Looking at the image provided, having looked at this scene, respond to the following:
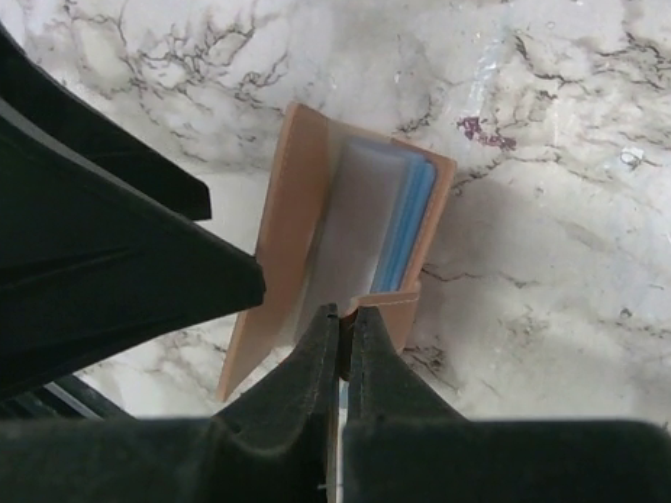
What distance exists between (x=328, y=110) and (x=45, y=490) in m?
0.238

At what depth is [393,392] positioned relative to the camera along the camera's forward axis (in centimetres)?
8.8

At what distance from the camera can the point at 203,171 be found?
0.978 feet

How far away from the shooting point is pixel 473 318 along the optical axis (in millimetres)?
228

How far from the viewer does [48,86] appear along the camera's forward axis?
199 mm

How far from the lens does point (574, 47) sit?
0.662 ft

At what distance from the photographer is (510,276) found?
0.219m

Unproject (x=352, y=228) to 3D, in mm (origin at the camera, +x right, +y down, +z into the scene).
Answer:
(7, -9, 228)

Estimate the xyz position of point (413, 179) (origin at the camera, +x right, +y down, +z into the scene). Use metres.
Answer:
(0.027, -0.024, 0.190)

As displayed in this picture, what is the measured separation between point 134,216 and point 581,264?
15.5cm

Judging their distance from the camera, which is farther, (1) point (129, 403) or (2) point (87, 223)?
(1) point (129, 403)

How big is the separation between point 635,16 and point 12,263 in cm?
20.6

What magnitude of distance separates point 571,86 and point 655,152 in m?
0.039

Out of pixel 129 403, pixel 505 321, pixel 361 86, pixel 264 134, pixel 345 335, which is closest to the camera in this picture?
pixel 345 335

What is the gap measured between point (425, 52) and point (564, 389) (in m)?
0.145

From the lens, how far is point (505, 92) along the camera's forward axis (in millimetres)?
216

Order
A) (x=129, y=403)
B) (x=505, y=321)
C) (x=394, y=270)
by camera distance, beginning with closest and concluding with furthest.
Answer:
(x=394, y=270) < (x=505, y=321) < (x=129, y=403)

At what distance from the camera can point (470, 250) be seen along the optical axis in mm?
227

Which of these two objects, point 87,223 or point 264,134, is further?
point 264,134

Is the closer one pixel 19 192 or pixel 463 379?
pixel 19 192

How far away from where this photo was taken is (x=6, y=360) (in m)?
0.134

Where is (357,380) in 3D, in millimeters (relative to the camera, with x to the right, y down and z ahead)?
(4, 21, 94)

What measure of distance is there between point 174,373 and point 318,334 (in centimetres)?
21.8
